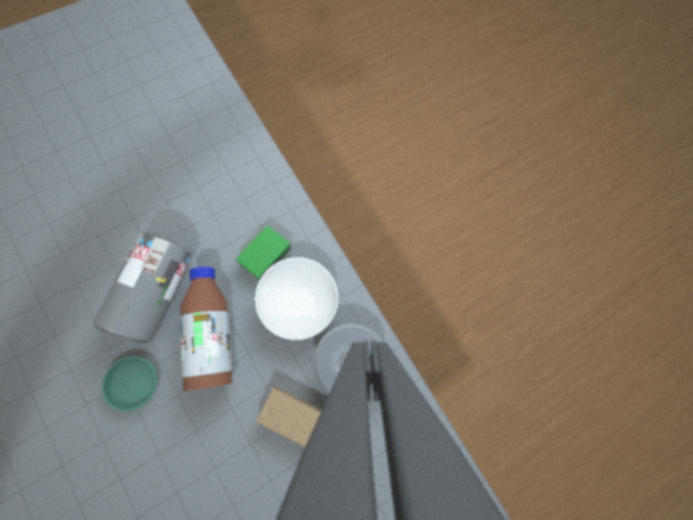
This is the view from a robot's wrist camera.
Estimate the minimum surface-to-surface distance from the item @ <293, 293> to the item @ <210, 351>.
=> 38 millimetres
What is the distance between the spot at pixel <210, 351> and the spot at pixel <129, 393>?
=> 125 millimetres
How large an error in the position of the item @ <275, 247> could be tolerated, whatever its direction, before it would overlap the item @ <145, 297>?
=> 53 millimetres
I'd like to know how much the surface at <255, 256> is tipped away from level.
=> 0°
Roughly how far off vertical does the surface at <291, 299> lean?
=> 90°
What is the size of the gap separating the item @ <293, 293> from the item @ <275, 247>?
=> 9 millimetres
